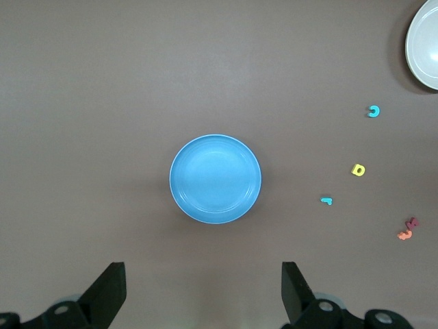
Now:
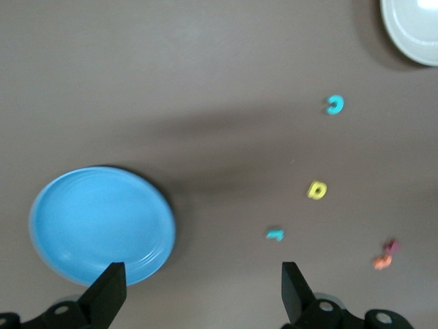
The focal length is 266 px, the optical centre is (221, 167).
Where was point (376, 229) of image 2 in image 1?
[400, 206]
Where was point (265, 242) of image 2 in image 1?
[319, 205]
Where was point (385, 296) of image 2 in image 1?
[407, 266]
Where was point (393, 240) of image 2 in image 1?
[413, 218]
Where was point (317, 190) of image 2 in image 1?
[358, 170]
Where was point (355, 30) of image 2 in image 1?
[388, 65]
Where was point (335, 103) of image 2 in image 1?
[373, 110]
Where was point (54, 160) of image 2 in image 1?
[189, 129]
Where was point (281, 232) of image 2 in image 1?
[331, 199]
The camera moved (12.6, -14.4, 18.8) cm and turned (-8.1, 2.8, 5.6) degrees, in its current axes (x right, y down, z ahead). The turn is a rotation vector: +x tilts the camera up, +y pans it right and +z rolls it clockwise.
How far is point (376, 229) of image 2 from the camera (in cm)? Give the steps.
Same point in image 1: (400, 206)
Lens distortion: small
With the camera's turn undone = (400, 206) rotated by (8.1, -2.8, -5.6) degrees = (382, 151)
Disparity in y = 151 - 229 = -78 px
Pixels from centre = 151 - 167 = -16 px
Depth = (focal length × move down - pixels from centre × move ahead) / disparity = (266 × (-14.4) - (-16) × 18.8) / (-78) = (-3830.4 - (-300.8)) / (-78) = -3529.6 / (-78) = 45.3 cm
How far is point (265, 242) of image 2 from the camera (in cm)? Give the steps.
Same point in image 1: (319, 205)
Lens distortion: small
With the camera's turn undone = (319, 205) rotated by (8.1, -2.8, -5.6) degrees = (305, 158)
Disparity in y = 158 - 242 = -84 px
Pixels from centre = 158 - 167 = -9 px
Depth = (focal length × move down - pixels from centre × move ahead) / disparity = (266 × (-14.4) - (-9) × 18.8) / (-84) = (-3830.4 - (-169.2)) / (-84) = -3661.2 / (-84) = 43.6 cm
